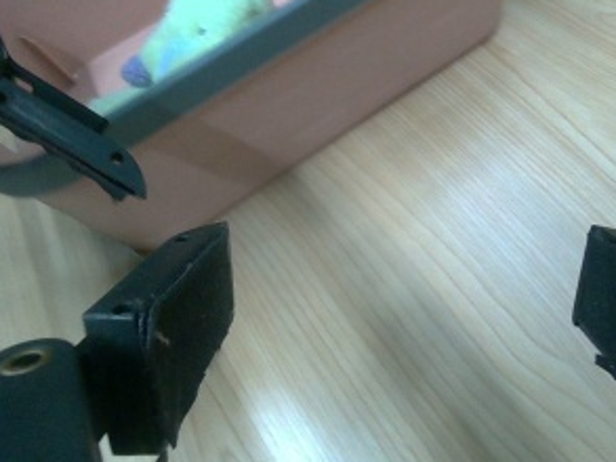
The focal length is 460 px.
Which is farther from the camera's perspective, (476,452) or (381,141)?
(381,141)

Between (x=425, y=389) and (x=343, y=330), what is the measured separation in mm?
42

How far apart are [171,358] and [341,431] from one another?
128 millimetres

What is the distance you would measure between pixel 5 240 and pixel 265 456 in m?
0.200

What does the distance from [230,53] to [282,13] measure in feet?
0.078

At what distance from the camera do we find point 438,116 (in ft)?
0.765

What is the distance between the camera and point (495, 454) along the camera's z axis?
0.160 m

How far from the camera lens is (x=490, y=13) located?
0.754 ft

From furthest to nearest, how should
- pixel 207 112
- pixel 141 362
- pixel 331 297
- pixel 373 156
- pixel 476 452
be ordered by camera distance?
pixel 373 156 > pixel 331 297 > pixel 207 112 > pixel 476 452 > pixel 141 362

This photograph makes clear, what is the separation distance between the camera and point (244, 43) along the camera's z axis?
167 mm

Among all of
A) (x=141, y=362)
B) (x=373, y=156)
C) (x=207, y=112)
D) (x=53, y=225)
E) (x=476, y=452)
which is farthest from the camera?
(x=53, y=225)

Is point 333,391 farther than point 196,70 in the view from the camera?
Yes

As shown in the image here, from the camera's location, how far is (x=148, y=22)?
33.1 centimetres

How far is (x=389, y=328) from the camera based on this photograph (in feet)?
0.632

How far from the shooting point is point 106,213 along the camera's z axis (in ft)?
0.668

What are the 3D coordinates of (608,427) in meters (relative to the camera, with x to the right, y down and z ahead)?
(0.108, 0.071, 0.153)

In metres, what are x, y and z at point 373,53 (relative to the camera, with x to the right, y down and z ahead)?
(0.030, -0.082, 0.208)

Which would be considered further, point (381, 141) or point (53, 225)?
point (53, 225)

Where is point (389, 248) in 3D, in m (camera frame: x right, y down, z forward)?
(0.038, 0.008, 0.209)

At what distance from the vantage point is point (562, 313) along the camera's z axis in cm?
17.4

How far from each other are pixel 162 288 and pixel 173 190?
145 mm

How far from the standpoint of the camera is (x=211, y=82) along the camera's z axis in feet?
0.566

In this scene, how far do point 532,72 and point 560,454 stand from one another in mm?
182
